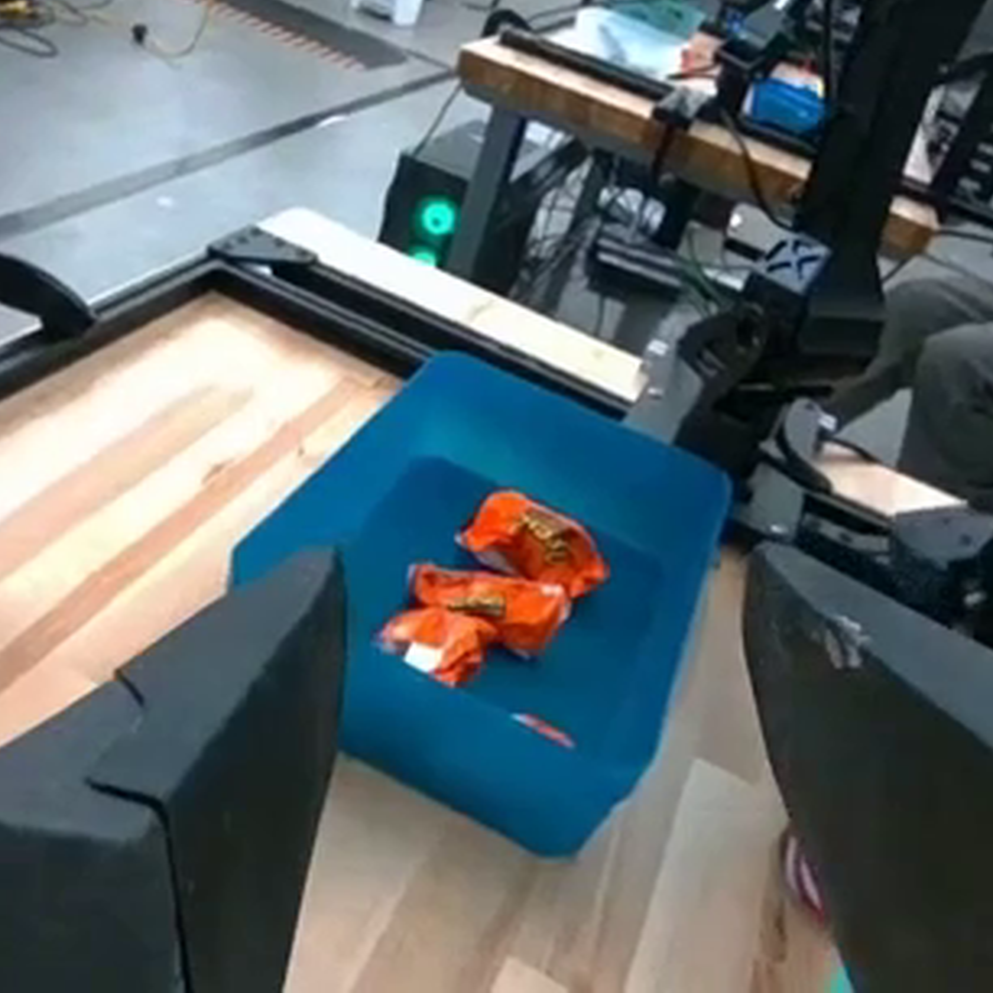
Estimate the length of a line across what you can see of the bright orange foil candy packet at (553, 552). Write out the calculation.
Actual size ≈ 7.7 cm
Edge pixels: (478, 515), (606, 579)
Size in pixels = sqrt((606 - 478)^2 + (579 - 515)^2) = 143 px
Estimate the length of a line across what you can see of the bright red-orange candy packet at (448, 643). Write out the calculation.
Actual size ≈ 4.2 cm
Edge pixels: (398, 616), (480, 661)
Size in pixels = sqrt((480 - 398)^2 + (661 - 616)^2) = 94 px
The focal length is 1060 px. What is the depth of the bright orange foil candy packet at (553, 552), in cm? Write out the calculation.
Depth = focal length * actual size / size in pixels = 1060 * 7.7 / 143 = 57.1 cm
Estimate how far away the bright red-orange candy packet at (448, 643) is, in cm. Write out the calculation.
Depth = focal length * actual size / size in pixels = 1060 * 4.2 / 94 = 47.4 cm
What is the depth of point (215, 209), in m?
3.031
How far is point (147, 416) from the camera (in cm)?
60.5
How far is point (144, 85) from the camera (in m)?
3.718
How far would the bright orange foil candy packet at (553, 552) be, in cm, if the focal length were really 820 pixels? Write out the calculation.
Depth = focal length * actual size / size in pixels = 820 * 7.7 / 143 = 44.2 cm
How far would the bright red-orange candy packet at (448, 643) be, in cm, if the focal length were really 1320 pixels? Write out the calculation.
Depth = focal length * actual size / size in pixels = 1320 * 4.2 / 94 = 59.0 cm
